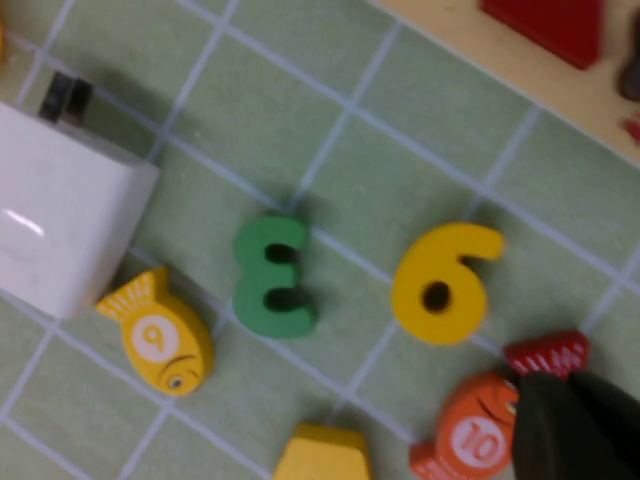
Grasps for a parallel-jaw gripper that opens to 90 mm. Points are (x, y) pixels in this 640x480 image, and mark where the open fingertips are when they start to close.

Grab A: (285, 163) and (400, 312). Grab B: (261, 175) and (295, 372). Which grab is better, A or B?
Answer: B

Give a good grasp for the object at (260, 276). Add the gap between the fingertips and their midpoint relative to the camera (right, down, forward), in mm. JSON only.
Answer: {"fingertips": [[205, 278], [345, 270]], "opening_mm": 47, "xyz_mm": [-12, 9, 199]}

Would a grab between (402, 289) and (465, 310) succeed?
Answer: No

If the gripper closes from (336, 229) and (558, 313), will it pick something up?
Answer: Yes

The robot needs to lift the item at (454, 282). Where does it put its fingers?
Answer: [[362, 255], [521, 298]]

